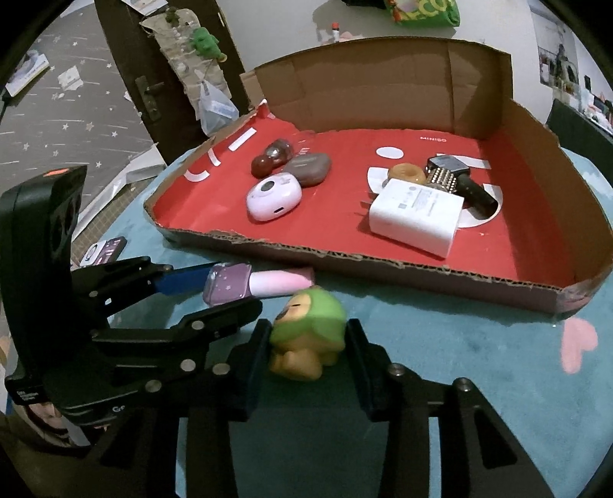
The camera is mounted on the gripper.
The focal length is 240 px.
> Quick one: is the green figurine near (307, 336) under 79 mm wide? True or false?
True
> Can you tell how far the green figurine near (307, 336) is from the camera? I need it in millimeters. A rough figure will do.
Roughly 98 mm
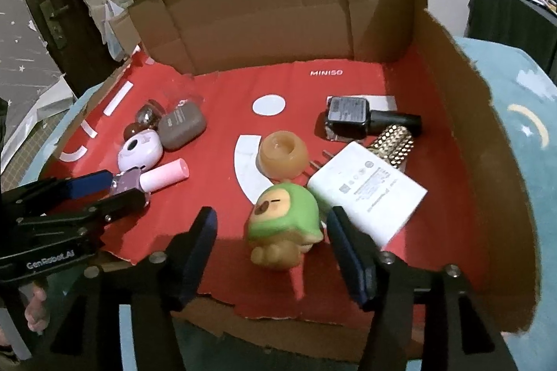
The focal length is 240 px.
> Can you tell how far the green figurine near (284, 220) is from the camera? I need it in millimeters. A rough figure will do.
Roughly 111 mm
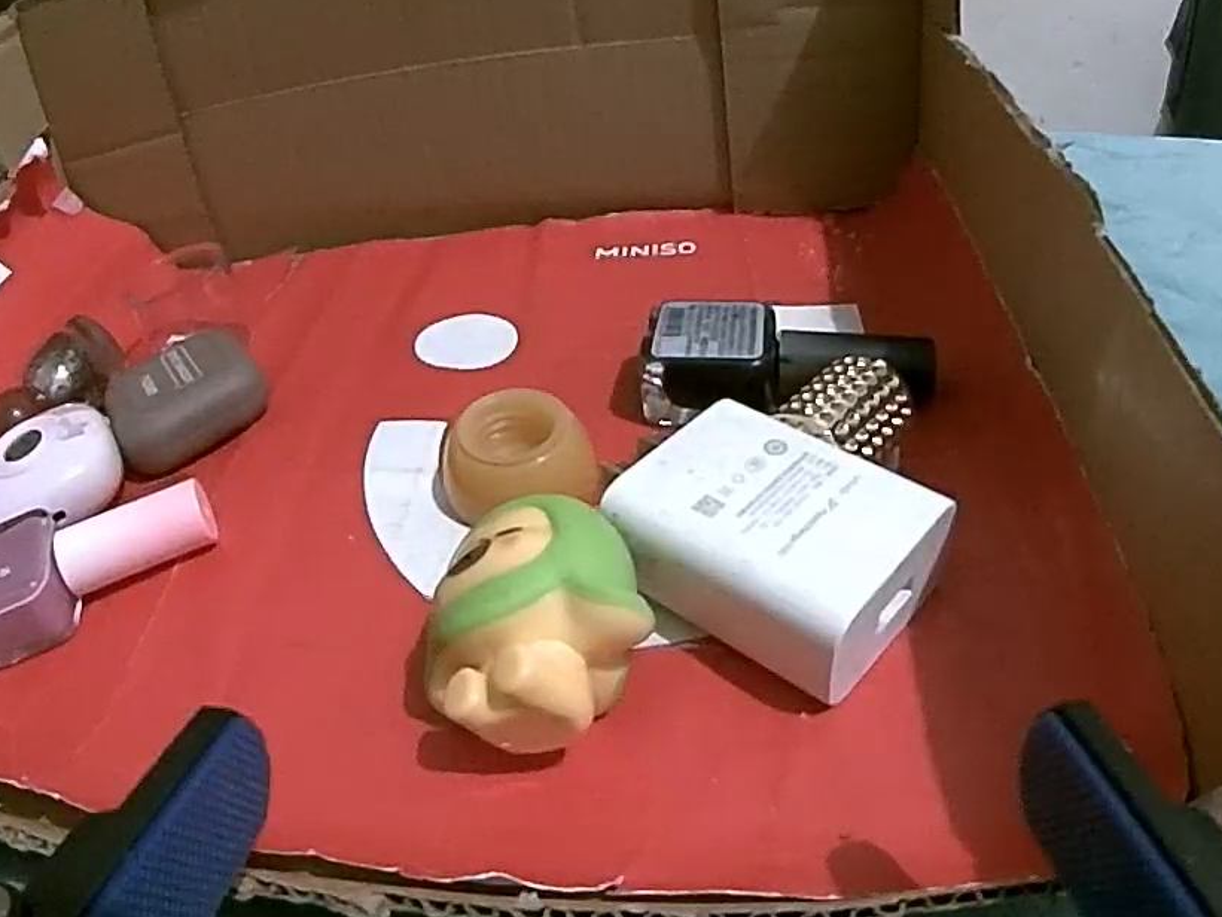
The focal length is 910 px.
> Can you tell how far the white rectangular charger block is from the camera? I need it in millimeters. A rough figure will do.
Roughly 167 mm
